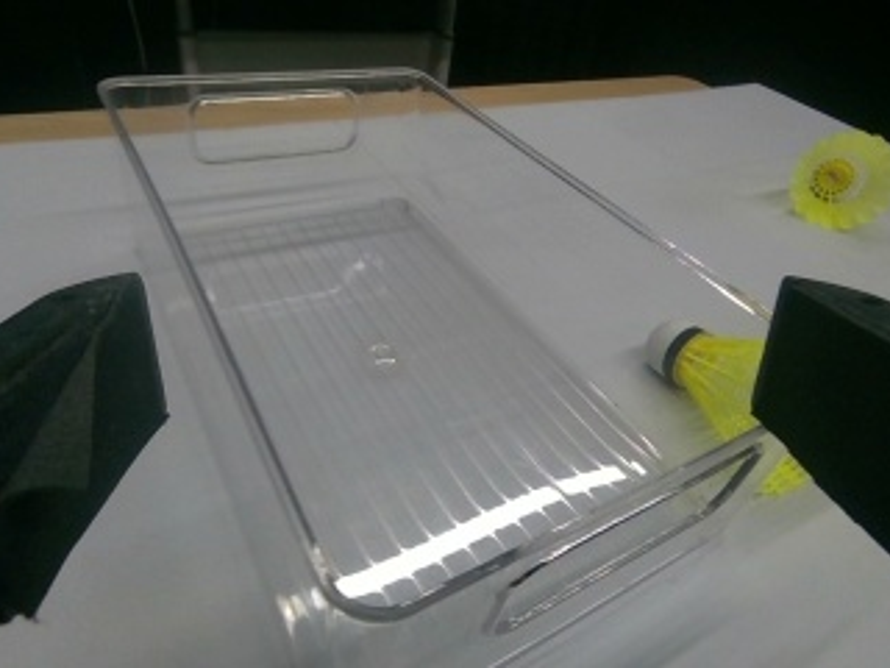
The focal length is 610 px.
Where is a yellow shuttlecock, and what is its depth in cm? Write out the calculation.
Location: (846, 176)
Opposite edges: (846, 132), (846, 229)
Size in pixels = 229 - 132 = 97 px
True size ~ 6.5 cm
Distance from the camera = focal length * true size / size in pixels = 610 * 6.5 / 97 = 40.9 cm
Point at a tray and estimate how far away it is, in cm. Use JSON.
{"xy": [387, 265], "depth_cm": 31.3}
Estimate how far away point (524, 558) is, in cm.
11.5
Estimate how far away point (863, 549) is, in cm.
21.6
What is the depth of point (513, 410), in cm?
24.6
